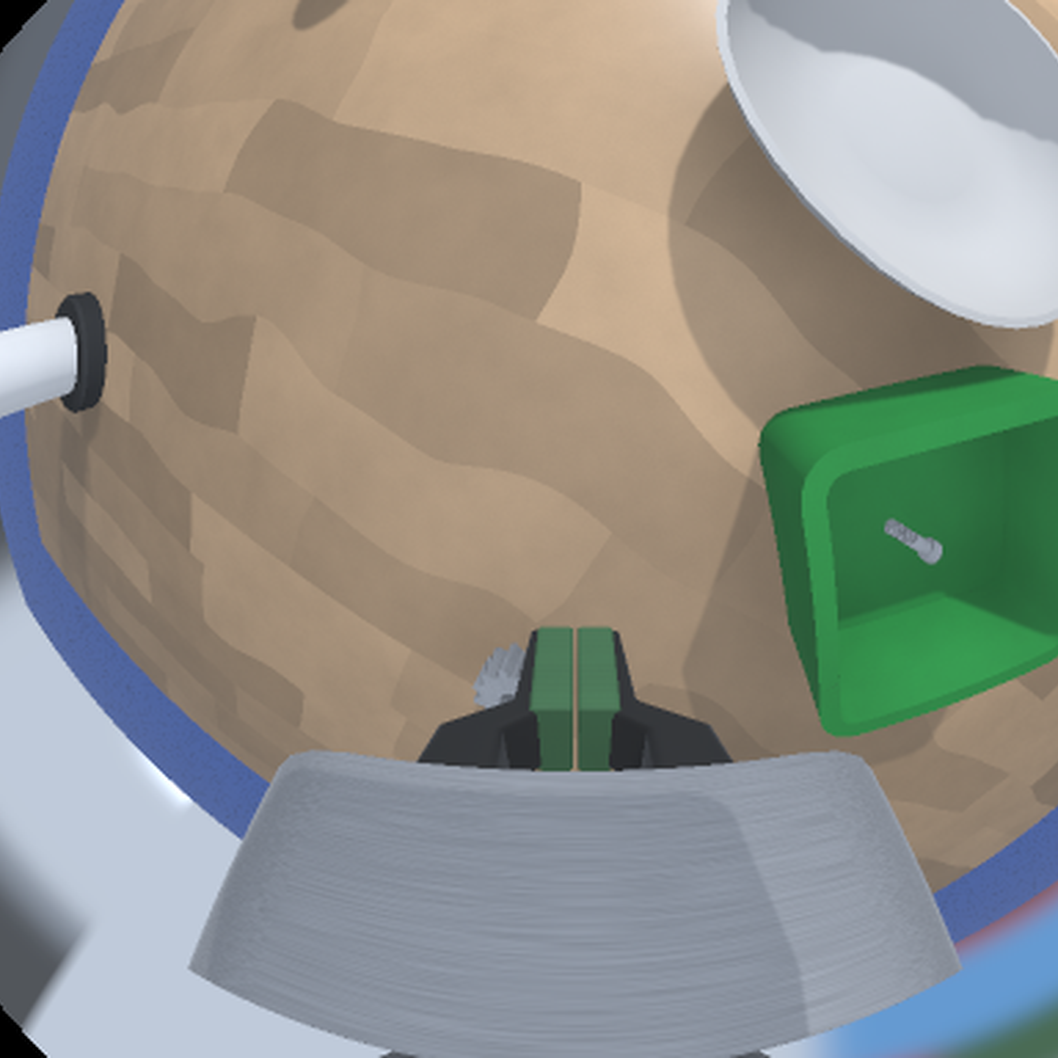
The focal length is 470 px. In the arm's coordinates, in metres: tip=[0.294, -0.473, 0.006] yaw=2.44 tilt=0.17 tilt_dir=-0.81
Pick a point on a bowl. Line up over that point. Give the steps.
Bowl: at (910, 163)
Where the gripper would land: (603, 557)
Offset right in the image ≈ 0.108 m
Offset up in the image ≈ 0.161 m
Image right, in the arm's axes = (cos(yaw), sin(yaw)) = (cos(2.44), sin(2.44)) = (-0.764, 0.645)
Image up, in the arm's axes = (-sin(yaw), cos(yaw)) = (-0.645, -0.764)
Move = offset right · image right + offset up · image up = 0.108 · (-0.764, 0.645) + 0.161 · (-0.645, -0.764) = (-0.186, -0.053) m
New position = tip + move = (0.294, -0.473) + (-0.186, -0.053) = (0.108, -0.526) m
Length of the move = √((-0.186)² + (-0.053)²) = 0.193 m
Lined up already (within 0.02 m)? 0.193 ≥ 0.02, so no
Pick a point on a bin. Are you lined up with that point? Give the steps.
Bin: at (951, 497)
Where the gripper would land: (603, 557)
Offset right in the image ≈ 0.140 m
Offset up in the image ≈ 0.037 m
Image right, in the arm's axes = (cos(yaw), sin(yaw)) = (cos(2.44), sin(2.44)) = (-0.764, 0.645)
Image up, in the arm's axes = (-sin(yaw), cos(yaw)) = (-0.645, -0.764)
Move = offset right · image right + offset up · image up = 0.140 · (-0.764, 0.645) + 0.037 · (-0.645, -0.764) = (-0.131, 0.062) m
New position = tip + move = (0.294, -0.473) + (-0.131, 0.062) = (0.163, -0.411) m
Length of the move = √((-0.131)² + 0.062²) = 0.145 m
Lined up (within 0.02 m)? 0.145 ≥ 0.02, so no
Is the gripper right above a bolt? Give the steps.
Bolt: at (924, 544)
Where the gripper would land: (603, 557)
Offset right in the image ≈ 0.127 m
Offset up in the image ≈ 0.019 m
Image right, in the arm's axes = (cos(yaw), sin(yaw)) = (cos(2.44), sin(2.44)) = (-0.764, 0.645)
Image up, in the arm's axes = (-sin(yaw), cos(yaw)) = (-0.645, -0.764)
Move = offset right · image right + offset up · image up = 0.127 · (-0.764, 0.645) + 0.019 · (-0.645, -0.764) = (-0.109, 0.067) m
New position = tip + move = (0.294, -0.473) + (-0.109, 0.067) = (0.185, -0.406) m
Length of the move = √((-0.109)² + 0.067²) = 0.128 m
Lined up (within 0.02 m)? 0.128 ≥ 0.02, so no
